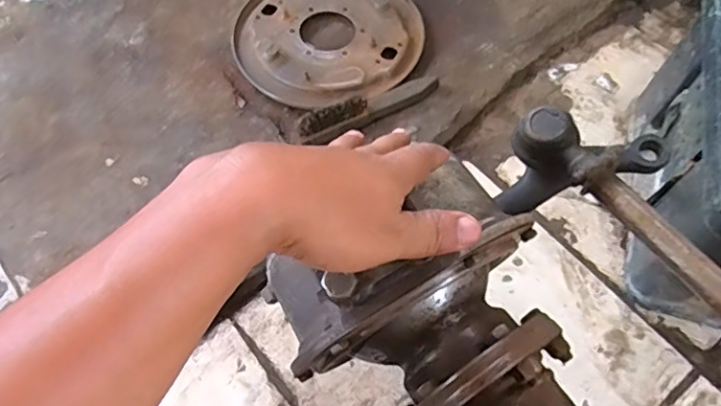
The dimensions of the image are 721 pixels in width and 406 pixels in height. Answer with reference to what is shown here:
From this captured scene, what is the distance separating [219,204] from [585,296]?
0.624 meters

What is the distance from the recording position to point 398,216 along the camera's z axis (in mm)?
274

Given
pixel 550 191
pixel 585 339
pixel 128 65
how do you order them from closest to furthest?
pixel 550 191, pixel 585 339, pixel 128 65

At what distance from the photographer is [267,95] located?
2.765 feet

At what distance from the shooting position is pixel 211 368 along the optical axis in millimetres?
670

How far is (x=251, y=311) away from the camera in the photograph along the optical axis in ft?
2.325

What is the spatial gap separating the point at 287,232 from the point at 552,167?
27.9 cm

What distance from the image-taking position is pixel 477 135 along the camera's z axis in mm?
839

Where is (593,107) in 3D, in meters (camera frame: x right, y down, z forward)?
(0.344, -0.142, 0.862)

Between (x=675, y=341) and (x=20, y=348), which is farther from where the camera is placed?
(x=675, y=341)

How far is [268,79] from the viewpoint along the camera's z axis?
84.2cm

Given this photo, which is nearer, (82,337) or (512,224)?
(82,337)

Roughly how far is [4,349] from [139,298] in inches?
1.91

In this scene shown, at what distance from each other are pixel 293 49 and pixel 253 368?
1.538 feet

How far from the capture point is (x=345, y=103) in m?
0.785

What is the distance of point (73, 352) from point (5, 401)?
1.01 inches

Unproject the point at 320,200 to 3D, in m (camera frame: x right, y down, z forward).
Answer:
(-0.017, -0.001, 0.242)

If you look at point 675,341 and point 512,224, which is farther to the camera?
point 675,341

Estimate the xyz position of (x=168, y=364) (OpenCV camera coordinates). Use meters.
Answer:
(-0.075, 0.063, 0.220)

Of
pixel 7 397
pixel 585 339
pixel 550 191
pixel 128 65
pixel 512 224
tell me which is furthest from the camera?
pixel 128 65

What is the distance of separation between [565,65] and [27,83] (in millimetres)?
830

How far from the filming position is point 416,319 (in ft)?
1.209

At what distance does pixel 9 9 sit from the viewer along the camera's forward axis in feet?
2.913
